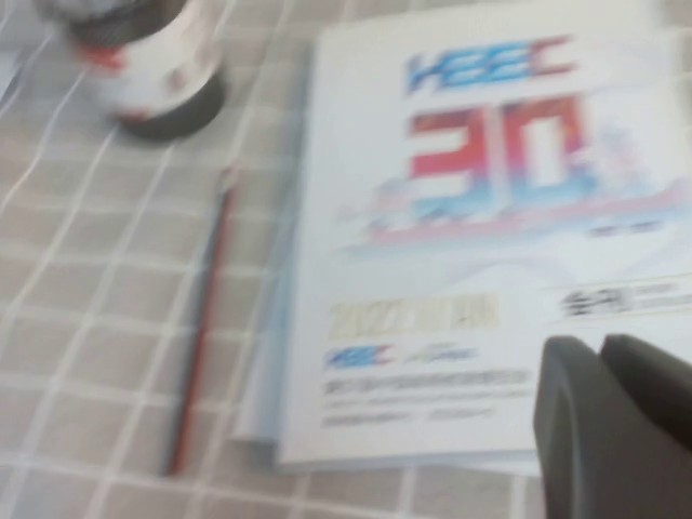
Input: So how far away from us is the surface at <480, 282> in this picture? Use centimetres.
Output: about 32.7 cm
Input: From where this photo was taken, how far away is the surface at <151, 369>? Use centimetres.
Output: about 35.0 cm
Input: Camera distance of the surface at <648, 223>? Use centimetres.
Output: about 32.9 cm
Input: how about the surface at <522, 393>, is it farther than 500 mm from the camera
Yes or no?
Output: no
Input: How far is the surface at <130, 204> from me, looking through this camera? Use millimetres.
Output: about 416 mm
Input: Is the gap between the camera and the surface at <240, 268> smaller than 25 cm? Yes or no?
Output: no
